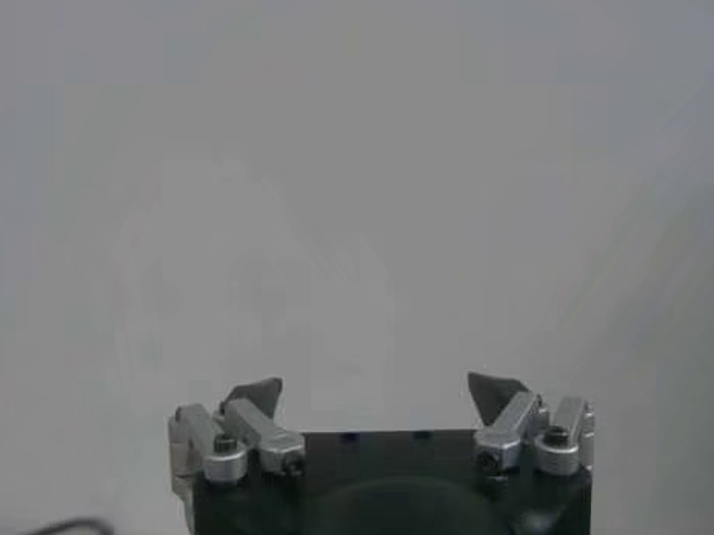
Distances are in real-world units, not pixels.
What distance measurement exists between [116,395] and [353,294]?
22.0 centimetres

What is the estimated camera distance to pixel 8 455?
0.438 meters

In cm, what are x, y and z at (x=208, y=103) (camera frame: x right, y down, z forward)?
(-11.7, -12.9, 40.3)

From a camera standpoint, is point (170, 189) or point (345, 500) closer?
point (345, 500)

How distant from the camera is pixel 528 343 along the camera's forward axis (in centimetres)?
44.8

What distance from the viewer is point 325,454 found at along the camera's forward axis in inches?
5.98

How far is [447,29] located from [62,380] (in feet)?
1.413

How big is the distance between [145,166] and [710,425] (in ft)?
1.839

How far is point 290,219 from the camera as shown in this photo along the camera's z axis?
42.1cm

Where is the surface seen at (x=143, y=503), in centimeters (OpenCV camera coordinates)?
(-18.9, 21.0, 44.6)

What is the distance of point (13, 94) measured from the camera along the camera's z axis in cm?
39.8

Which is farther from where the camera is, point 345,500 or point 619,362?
point 619,362

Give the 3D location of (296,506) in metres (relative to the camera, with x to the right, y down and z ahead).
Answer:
(-0.016, 0.061, 0.128)

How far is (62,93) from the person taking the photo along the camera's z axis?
0.398m

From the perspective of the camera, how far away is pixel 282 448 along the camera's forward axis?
144mm

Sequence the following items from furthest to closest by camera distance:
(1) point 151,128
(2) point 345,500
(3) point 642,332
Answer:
1. (3) point 642,332
2. (1) point 151,128
3. (2) point 345,500

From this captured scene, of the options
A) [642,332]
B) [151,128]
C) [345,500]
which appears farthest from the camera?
[642,332]

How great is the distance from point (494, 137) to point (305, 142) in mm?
156

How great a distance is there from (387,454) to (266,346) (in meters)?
0.297

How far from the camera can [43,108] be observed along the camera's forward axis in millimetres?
400

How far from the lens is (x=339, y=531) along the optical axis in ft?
0.376

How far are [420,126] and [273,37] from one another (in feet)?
0.443
